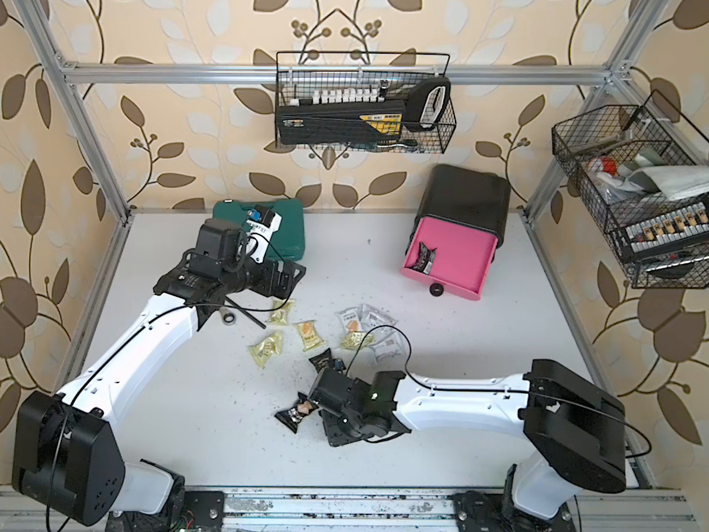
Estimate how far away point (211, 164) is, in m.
1.141
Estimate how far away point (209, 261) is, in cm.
62.2
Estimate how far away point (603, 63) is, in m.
0.929
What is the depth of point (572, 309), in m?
1.082
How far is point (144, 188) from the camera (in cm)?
121.5
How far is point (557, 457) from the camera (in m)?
0.446
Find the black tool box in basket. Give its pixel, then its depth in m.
(328, 117), 0.834 m
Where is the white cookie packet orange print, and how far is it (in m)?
(350, 317), 0.993 m
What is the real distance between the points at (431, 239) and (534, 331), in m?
0.317
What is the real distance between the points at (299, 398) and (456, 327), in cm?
40.4
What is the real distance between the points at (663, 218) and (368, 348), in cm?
57.6
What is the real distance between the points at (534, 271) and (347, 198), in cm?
52.7
